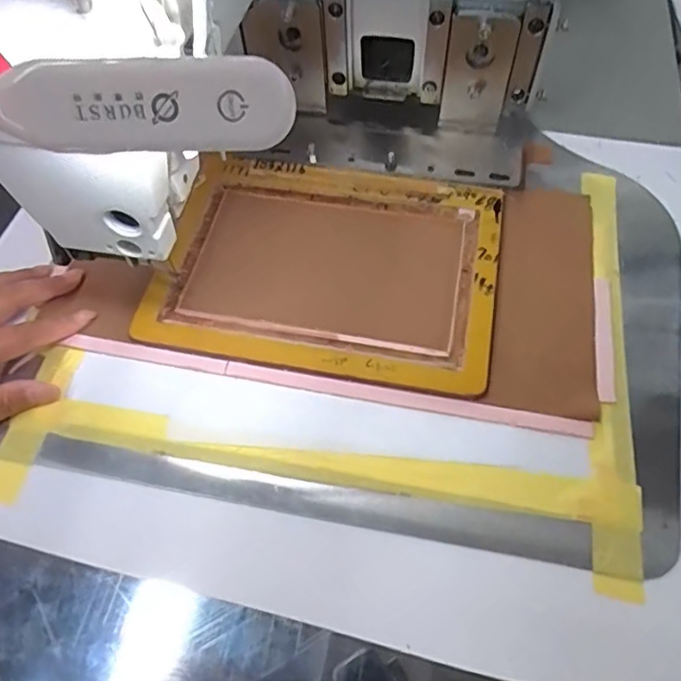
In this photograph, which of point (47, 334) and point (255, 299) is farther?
point (255, 299)

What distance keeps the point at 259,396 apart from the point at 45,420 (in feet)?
0.43

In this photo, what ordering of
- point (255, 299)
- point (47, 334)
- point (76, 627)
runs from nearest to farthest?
point (76, 627) → point (47, 334) → point (255, 299)

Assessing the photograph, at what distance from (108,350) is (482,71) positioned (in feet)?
1.06

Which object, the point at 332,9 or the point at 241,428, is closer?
the point at 241,428

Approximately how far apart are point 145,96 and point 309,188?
0.823 ft

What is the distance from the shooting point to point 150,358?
36.8cm

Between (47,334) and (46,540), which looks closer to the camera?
(46,540)

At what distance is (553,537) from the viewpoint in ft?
0.99

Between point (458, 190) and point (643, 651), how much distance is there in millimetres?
302

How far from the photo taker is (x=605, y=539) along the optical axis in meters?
0.30

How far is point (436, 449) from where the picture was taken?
0.34m

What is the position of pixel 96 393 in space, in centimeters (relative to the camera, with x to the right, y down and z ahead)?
(-15.6, 3.4, 36.6)

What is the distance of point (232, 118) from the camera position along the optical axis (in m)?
0.19

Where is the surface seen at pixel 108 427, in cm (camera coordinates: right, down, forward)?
(-14.0, 5.2, 34.3)

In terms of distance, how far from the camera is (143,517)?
31.8cm

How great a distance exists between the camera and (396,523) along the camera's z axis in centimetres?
31.2

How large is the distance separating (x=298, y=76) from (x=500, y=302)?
0.23 metres

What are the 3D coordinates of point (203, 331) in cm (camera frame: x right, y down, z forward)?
(-9.0, -0.6, 37.4)

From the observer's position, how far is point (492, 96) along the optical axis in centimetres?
42.0

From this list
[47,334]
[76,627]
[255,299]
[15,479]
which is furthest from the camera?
[255,299]

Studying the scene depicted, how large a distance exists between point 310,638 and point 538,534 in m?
0.13

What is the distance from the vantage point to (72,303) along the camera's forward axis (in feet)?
1.26
